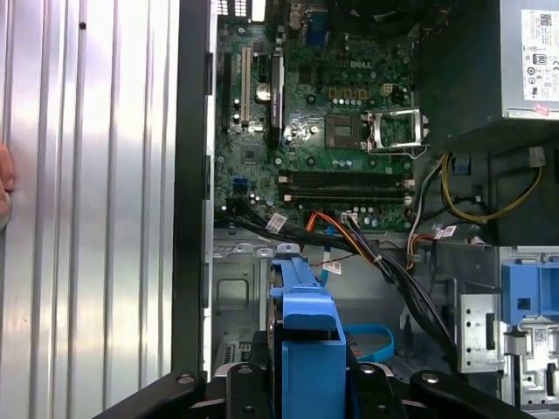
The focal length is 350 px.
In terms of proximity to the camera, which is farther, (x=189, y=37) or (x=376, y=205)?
(x=376, y=205)

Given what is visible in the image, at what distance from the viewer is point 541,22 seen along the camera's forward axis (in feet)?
0.94

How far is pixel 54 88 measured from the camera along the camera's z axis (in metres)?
0.40

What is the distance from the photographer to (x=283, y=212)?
400 mm

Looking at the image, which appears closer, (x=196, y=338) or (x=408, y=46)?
(x=196, y=338)

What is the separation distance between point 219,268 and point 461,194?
1.033 ft

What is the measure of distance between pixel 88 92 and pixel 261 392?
16.80 inches

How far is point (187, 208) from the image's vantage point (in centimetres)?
23.9

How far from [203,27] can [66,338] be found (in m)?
0.36

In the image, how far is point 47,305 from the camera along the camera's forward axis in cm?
39.1

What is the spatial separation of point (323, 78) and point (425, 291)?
0.27 meters

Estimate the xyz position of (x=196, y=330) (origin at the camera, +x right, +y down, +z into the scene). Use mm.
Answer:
(-56, 79, 236)

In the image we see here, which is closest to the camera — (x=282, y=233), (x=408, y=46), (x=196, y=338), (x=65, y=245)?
(x=196, y=338)

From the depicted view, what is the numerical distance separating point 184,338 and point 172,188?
21.9 cm

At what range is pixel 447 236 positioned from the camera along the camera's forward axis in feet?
1.14

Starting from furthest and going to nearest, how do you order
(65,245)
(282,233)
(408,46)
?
(408,46) > (65,245) > (282,233)

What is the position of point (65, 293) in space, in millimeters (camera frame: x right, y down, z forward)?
(-245, 91, 394)

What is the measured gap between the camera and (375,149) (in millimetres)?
409

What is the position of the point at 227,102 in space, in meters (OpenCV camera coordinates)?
(-0.058, -0.129, 0.399)

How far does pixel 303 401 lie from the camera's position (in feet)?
0.37

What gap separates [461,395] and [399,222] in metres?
0.33

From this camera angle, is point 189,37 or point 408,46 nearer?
point 189,37

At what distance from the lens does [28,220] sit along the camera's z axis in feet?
1.29
